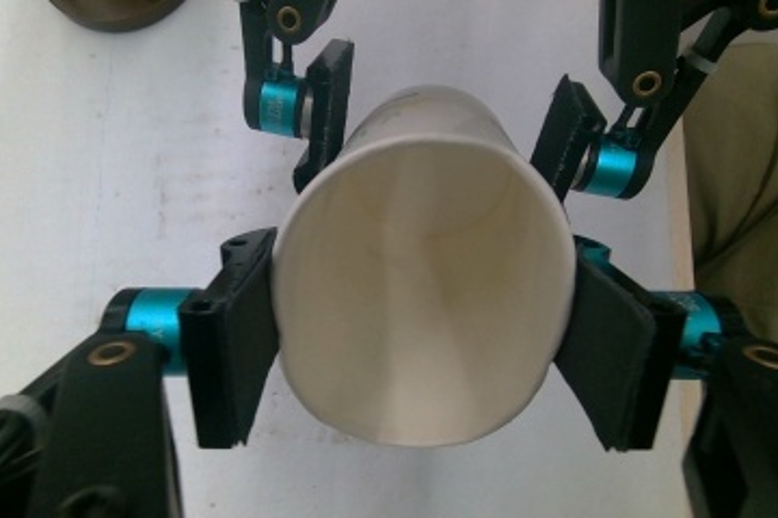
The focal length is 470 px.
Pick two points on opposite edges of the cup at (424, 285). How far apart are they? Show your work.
True size ≈ 6.4 cm
Edges: (315, 416), (526, 165)
Size in the image = √((526 − 315)² + (416 − 165)²) = 328 px
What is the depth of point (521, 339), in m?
0.10
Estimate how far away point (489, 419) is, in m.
0.10
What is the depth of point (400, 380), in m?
0.11
